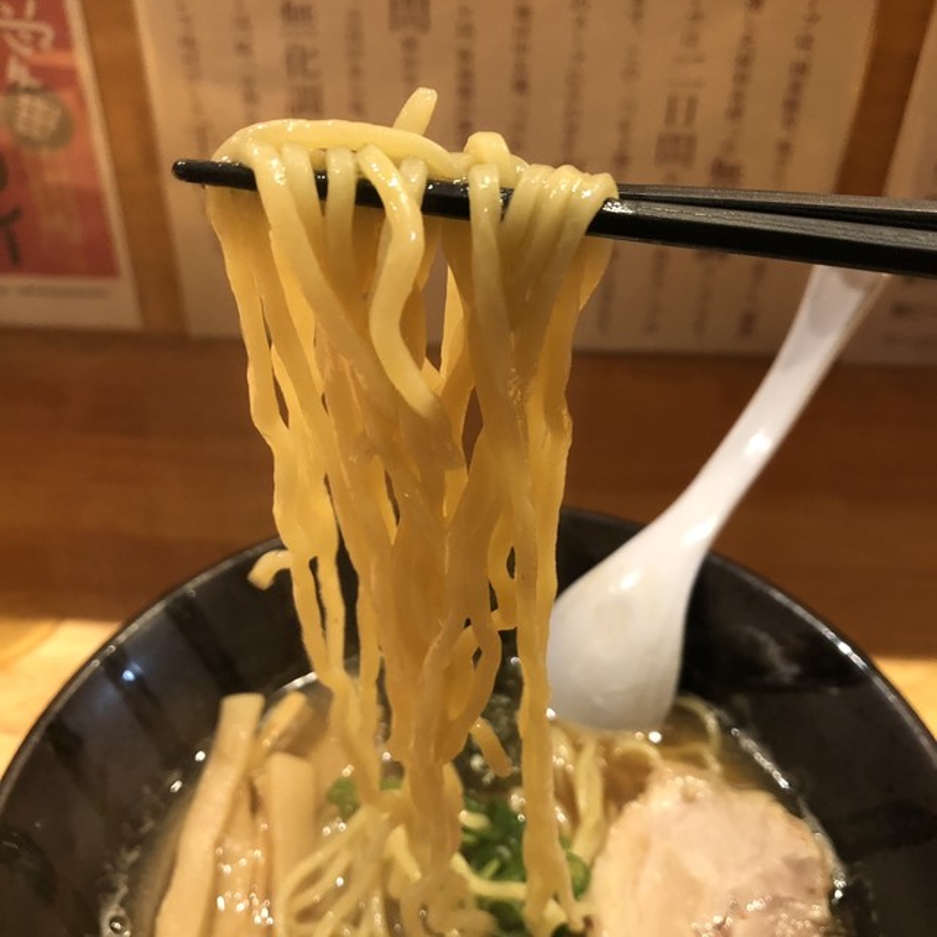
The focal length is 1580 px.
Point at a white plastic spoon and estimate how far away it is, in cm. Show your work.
Location: (671, 552)
Endpoints: (570, 719), (855, 271)
Span in pixels = sqrt((855 - 570)^2 + (719 - 271)^2) = 531 px
Real span ≈ 13.0 cm
Depth = focal length * real span / span in pixels = 1580 * 13.0 / 531 = 38.7 cm
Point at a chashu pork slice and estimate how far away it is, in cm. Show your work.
Location: (710, 865)
Endpoints: (599, 857), (830, 874)
Span in pixels = sqrt((830 - 599)^2 + (874 - 857)^2) = 232 px
Real span ≈ 5.3 cm
Depth = focal length * real span / span in pixels = 1580 * 5.3 / 232 = 36.1 cm
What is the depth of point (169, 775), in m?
0.368
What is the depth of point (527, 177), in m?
0.274
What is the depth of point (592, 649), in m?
0.382
